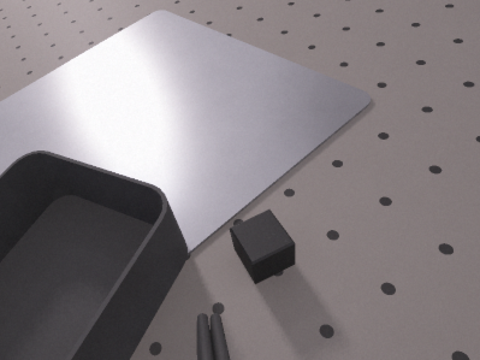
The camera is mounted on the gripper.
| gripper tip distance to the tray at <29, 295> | 0.129 m |
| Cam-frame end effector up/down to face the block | up |
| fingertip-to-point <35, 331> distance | 0.113 m |
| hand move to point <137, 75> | left 0.056 m; up 0.150 m; forward 0.225 m |
